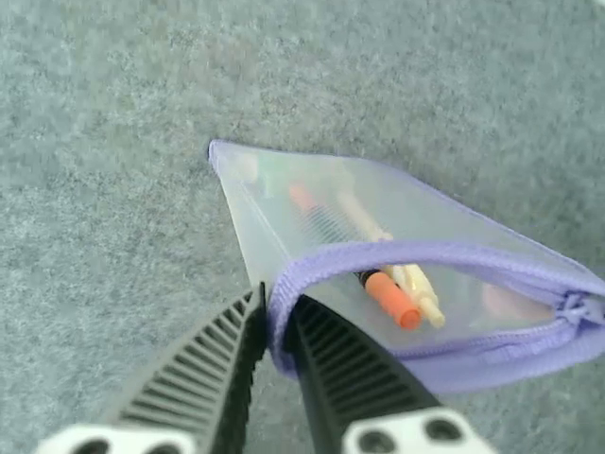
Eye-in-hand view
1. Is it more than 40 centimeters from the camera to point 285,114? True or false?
false
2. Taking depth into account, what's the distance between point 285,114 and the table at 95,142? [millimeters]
Somewhere around 133 millimeters.
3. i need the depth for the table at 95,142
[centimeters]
Around 28.9 centimeters.
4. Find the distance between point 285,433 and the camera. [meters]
It's roughly 0.292 meters from the lens.
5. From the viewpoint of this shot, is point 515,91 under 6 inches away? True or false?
false
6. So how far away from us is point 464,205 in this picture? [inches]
I'd say 13.4 inches.
